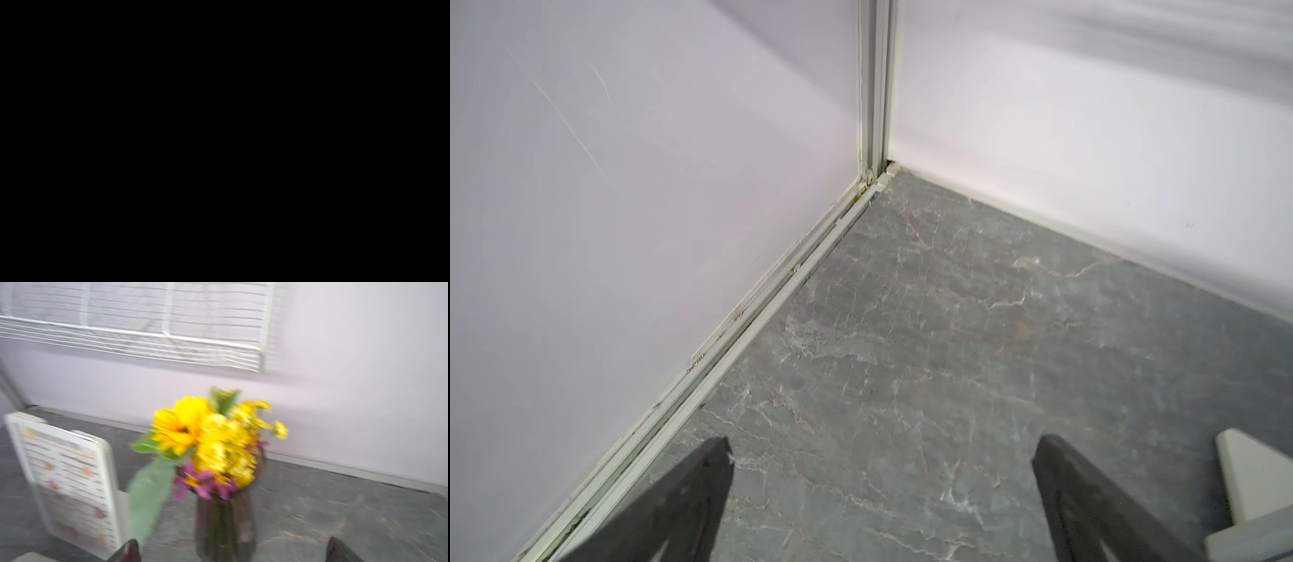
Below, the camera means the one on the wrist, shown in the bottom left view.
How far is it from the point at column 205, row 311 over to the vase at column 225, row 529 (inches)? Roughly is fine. My estimate is 13 inches.
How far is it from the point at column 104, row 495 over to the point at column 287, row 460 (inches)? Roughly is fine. My estimate is 15 inches.
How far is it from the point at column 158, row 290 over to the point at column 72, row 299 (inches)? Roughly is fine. My estimate is 7 inches.
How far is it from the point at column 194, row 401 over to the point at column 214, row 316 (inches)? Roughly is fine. My estimate is 9 inches.
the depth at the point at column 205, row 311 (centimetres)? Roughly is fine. I'd estimate 38 centimetres.
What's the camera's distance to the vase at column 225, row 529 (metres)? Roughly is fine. It's roughly 0.27 metres from the lens.
